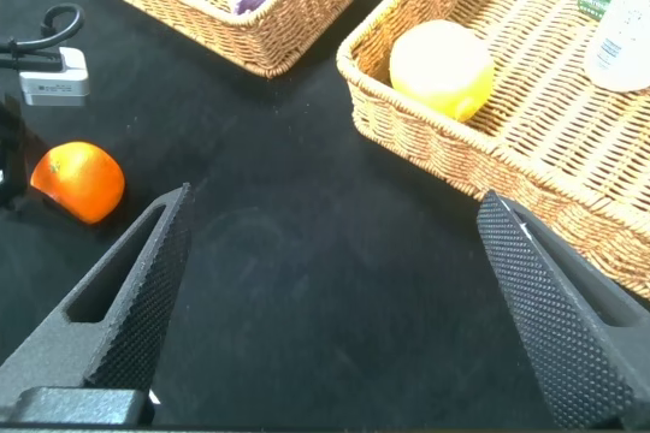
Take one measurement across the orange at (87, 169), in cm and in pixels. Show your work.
Real size: about 6.0 cm
Edges: (62, 206), (102, 149)
Apparent size = sqrt((102 - 62)^2 + (206 - 149)^2) = 70 px
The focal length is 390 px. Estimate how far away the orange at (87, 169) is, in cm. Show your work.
Depth = focal length * real size / apparent size = 390 * 6.0 / 70 = 33.4 cm
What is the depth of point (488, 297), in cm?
24.4
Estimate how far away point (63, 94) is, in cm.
28.2
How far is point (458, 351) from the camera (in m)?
0.236
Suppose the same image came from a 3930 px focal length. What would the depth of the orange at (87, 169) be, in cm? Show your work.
Depth = focal length * real size / apparent size = 3930 * 6.0 / 70 = 336.9 cm
